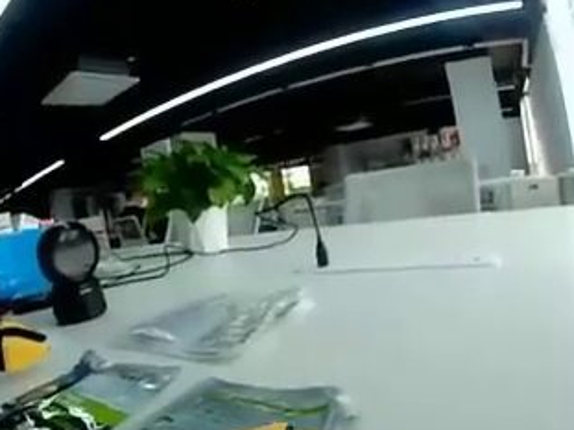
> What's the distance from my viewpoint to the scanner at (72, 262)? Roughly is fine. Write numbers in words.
nineteen inches
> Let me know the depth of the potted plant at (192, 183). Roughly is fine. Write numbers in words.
thirty-nine inches
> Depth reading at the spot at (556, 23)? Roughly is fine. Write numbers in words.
one hundred four inches
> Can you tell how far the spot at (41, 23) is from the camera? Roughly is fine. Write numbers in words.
one hundred five inches
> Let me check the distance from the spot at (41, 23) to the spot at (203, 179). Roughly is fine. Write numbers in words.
one hundred twenty inches
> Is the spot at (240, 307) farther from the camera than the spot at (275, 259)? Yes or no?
no
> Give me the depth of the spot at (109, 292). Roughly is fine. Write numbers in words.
twenty-six inches
